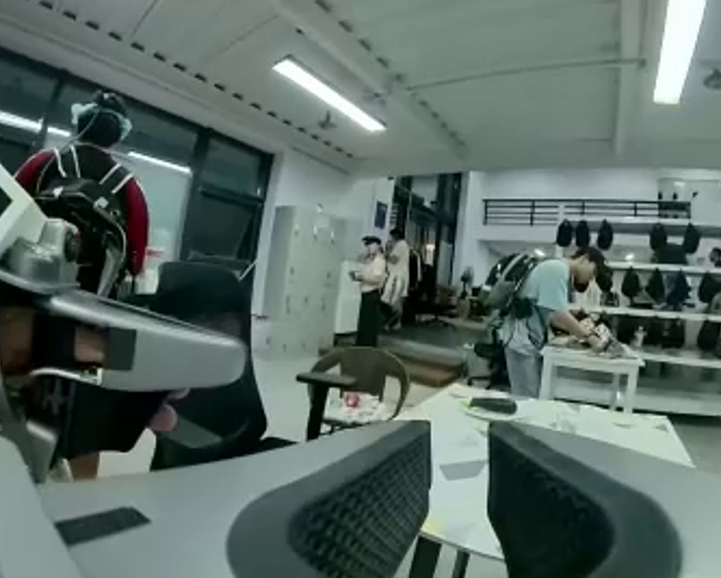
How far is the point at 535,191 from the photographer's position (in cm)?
417.2

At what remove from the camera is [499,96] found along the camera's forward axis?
2.48 metres

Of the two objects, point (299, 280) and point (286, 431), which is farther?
point (299, 280)

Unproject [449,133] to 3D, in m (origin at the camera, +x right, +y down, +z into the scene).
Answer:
(0.947, -1.796, 3.414)

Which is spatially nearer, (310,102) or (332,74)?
(332,74)

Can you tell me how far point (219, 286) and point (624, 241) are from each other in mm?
3135

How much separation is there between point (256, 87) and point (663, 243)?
13.721 feet

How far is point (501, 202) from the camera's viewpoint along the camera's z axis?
4.53 meters

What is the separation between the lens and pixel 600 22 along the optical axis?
4.187 feet

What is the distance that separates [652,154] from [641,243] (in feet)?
3.50

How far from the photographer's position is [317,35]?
1975 mm

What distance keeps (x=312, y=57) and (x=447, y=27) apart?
3.904ft

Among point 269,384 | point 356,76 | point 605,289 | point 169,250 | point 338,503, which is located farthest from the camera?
point 169,250

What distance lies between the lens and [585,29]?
4.540 ft

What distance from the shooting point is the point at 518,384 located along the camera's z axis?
75.01 inches

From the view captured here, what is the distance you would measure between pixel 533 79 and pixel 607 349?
7.192 ft

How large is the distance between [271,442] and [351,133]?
12.298 ft

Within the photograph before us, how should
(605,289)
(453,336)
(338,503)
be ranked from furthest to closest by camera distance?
(453,336)
(605,289)
(338,503)

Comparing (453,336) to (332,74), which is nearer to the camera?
(332,74)

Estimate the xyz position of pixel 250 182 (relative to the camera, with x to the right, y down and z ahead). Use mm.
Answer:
(-1475, -1341, 4259)

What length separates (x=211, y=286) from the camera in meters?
1.20

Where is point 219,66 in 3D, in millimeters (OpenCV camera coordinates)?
(-1452, -2038, 2782)

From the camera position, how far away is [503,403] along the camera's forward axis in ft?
2.77
